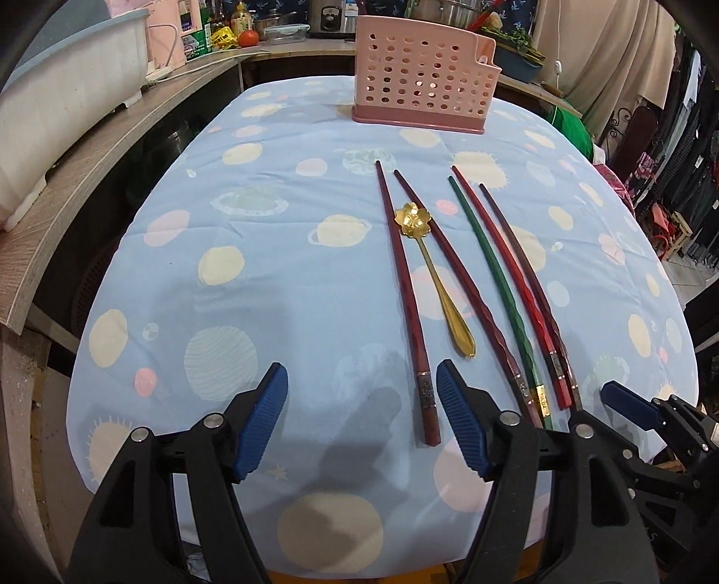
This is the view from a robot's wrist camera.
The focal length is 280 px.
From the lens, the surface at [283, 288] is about 17.0 cm away.
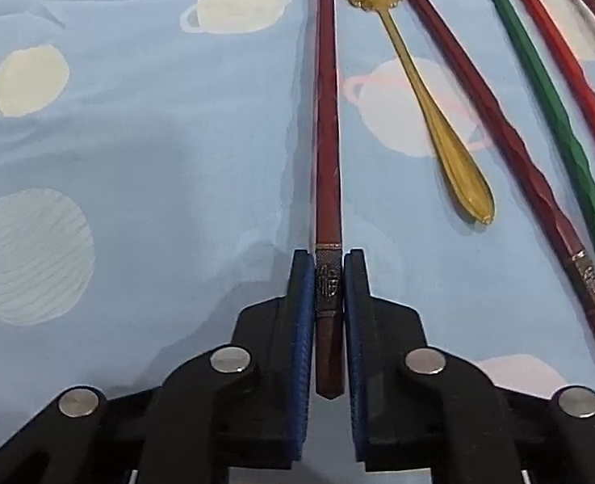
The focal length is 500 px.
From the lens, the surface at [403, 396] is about 7.5 cm away.
